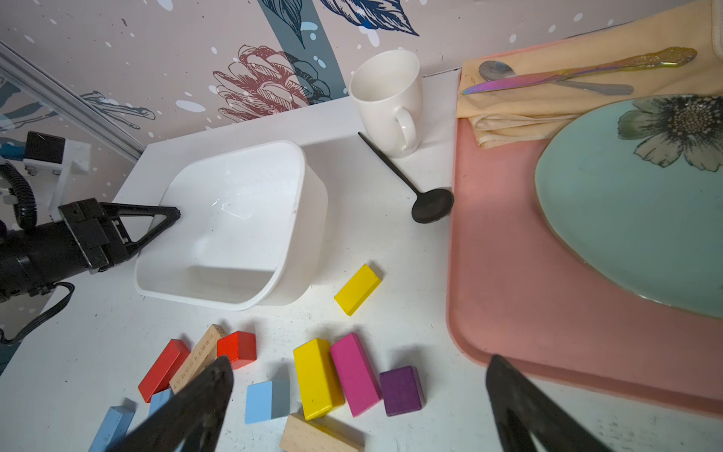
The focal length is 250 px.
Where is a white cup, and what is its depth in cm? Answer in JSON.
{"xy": [385, 85], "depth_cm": 32.4}
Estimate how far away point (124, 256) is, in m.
0.285
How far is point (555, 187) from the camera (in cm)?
24.7
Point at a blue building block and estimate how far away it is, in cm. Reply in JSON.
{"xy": [267, 396], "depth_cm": 24.3}
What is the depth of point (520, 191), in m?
0.273
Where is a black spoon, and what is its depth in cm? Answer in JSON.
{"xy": [433, 204], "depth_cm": 28.2}
